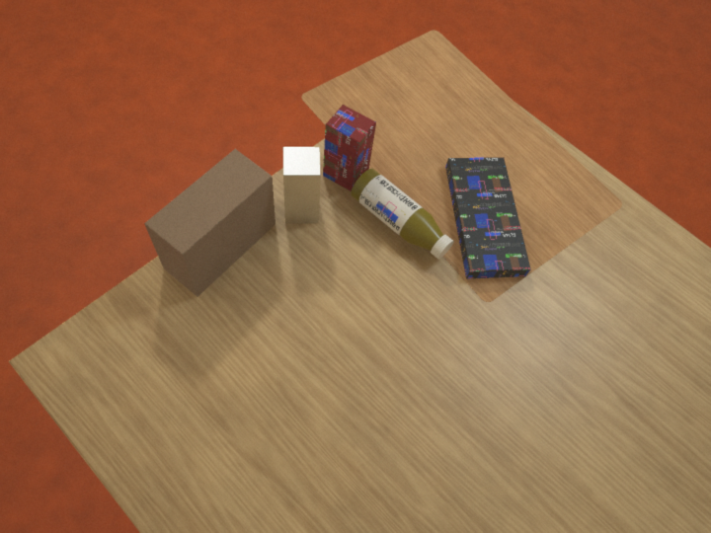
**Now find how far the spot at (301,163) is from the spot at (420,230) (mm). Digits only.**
171

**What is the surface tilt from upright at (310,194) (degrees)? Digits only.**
0

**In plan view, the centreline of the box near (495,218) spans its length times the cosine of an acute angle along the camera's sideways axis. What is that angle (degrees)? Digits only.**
85

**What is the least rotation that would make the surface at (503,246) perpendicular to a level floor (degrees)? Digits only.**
90

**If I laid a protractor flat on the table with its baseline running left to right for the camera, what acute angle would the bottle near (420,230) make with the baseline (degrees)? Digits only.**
43

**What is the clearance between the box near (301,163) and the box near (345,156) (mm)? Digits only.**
34

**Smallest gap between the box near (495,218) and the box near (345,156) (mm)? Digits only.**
111

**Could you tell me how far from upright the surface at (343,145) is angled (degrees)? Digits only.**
0

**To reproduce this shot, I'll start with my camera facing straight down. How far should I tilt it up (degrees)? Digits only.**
28

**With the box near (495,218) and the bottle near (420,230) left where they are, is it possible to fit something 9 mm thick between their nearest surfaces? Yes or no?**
Yes.

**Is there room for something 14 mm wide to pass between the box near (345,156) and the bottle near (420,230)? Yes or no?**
No.

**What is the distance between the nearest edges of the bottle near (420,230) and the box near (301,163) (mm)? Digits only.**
43

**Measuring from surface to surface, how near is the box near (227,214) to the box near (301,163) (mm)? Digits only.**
13

